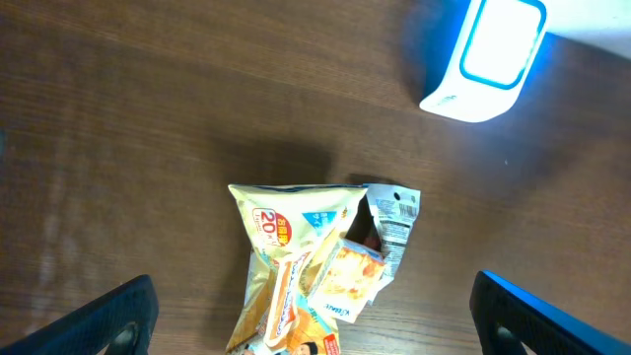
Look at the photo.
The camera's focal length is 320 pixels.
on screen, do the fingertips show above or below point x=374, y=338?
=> above
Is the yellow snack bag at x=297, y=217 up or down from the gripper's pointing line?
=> down
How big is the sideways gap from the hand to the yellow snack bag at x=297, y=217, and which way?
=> left 1.7 centimeters
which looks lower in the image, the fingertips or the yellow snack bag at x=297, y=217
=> the fingertips
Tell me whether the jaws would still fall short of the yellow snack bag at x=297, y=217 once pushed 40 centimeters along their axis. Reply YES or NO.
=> NO
